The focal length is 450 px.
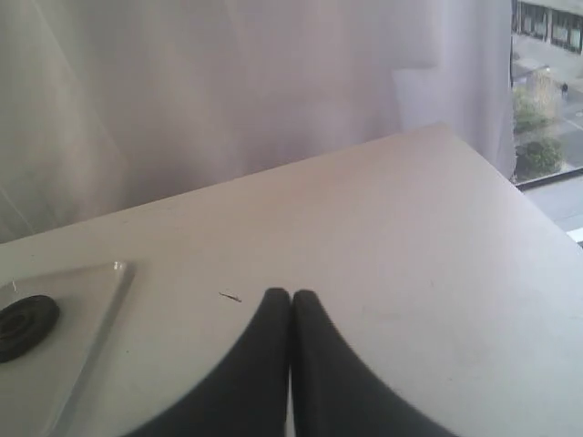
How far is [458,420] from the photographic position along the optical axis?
1.041 feet

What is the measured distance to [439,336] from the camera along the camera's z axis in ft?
1.235

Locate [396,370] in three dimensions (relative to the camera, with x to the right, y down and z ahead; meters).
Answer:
(0.085, 0.138, 0.361)

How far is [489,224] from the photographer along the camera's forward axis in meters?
0.469

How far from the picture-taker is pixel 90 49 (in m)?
0.650

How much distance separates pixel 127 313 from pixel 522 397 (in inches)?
15.63

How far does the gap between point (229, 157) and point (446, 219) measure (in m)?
0.391

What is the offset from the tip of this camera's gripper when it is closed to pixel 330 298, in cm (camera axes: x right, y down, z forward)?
(3.9, 6.6, 32.4)

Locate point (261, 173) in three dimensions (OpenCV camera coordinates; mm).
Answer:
(-45, -40, 698)

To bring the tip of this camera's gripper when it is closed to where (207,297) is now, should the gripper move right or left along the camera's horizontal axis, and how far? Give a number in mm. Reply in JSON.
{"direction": "left", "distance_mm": 91}

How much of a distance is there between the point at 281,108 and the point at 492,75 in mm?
337

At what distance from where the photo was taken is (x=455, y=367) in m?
0.351

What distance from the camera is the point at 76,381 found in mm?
445

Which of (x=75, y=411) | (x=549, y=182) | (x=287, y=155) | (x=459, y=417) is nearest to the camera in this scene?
(x=459, y=417)

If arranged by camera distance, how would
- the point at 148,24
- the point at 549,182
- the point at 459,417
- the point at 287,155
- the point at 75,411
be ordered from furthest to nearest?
the point at 549,182, the point at 287,155, the point at 148,24, the point at 75,411, the point at 459,417

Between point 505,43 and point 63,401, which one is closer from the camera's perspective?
point 63,401

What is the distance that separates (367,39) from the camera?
0.672 m

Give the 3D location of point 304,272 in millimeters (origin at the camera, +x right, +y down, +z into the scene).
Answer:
(15, 80, 485)

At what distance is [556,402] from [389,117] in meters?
0.511

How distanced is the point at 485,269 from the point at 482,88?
16.13 inches

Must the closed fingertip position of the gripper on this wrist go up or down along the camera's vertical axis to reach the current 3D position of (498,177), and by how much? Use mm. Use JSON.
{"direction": "up", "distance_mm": 58}

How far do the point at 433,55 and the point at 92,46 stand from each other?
50.4 cm

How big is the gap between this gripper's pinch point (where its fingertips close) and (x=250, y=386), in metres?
0.048

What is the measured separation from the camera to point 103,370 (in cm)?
44.9

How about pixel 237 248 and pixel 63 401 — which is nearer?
pixel 63 401

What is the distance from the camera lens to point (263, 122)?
72.6 cm

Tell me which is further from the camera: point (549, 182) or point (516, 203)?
point (549, 182)
